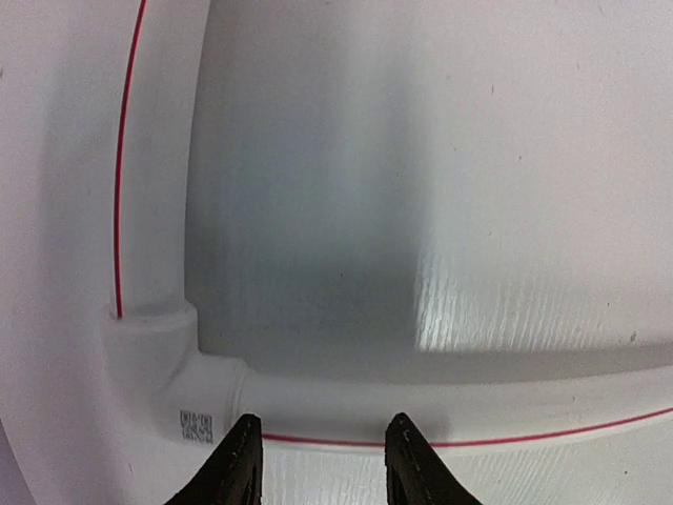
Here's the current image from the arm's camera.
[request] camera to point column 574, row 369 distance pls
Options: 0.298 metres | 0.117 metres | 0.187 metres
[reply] 0.117 metres
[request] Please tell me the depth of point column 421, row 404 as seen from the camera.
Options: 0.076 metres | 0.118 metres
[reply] 0.118 metres
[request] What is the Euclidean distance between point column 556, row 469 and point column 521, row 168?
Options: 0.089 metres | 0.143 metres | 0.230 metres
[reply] 0.143 metres
